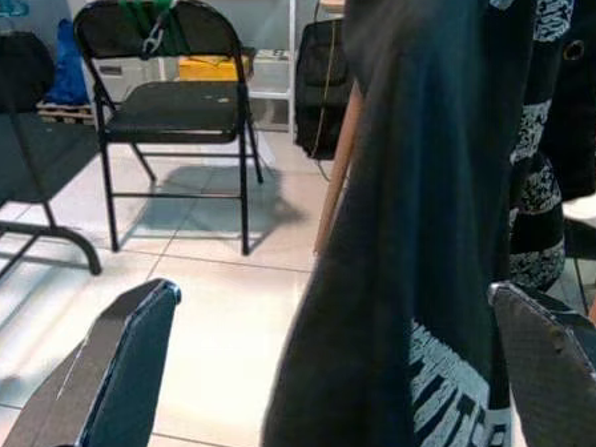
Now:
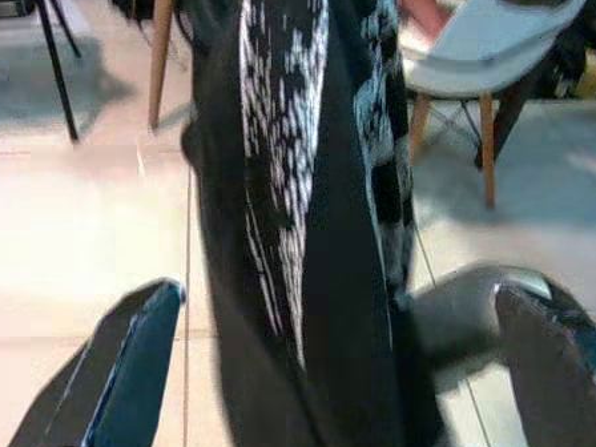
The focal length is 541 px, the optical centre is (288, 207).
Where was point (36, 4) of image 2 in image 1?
[237, 135]
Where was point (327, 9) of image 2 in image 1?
moved
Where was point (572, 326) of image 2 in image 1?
on the gripper
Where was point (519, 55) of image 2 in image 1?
out of view
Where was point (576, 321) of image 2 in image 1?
on the gripper
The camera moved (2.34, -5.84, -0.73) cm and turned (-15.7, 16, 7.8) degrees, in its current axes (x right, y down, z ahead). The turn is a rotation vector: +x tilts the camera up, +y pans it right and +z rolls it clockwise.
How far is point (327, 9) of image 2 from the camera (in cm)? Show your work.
Same point in image 1: it moved, so can't triangulate
Depth by eye: about 21.0 cm
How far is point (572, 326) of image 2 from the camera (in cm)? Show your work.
Same point in image 1: it moves with the camera, so can't triangulate
Depth by eye: about 8.6 cm
